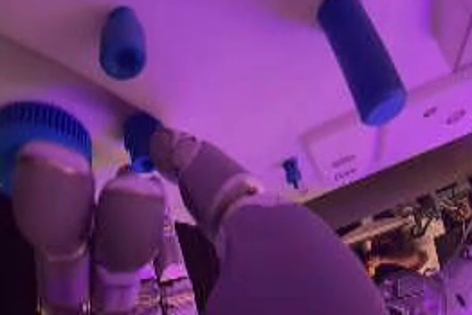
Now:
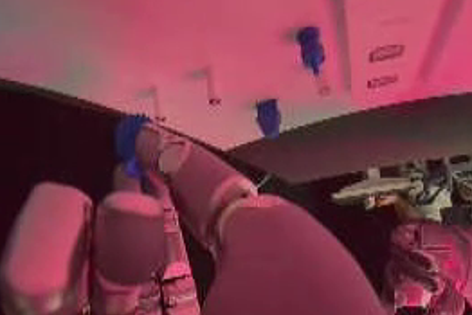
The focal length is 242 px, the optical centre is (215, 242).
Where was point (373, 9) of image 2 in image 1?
[329, 144]
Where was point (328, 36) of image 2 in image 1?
[303, 160]
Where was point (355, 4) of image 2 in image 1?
[317, 145]
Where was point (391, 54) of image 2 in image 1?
[348, 158]
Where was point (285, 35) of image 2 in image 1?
[274, 165]
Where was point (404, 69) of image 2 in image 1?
[360, 162]
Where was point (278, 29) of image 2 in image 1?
[269, 164]
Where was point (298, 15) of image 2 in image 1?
[281, 155]
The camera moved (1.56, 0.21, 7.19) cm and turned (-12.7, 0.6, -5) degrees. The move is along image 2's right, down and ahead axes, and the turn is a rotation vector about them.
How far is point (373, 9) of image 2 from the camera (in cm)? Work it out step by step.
Same point in image 1: (329, 144)
Lens distortion: too large to triangulate
Depth ≈ 8.1 cm
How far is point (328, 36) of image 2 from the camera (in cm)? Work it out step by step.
Same point in image 1: (303, 160)
Lens distortion: too large to triangulate
Depth ≈ 11.3 cm
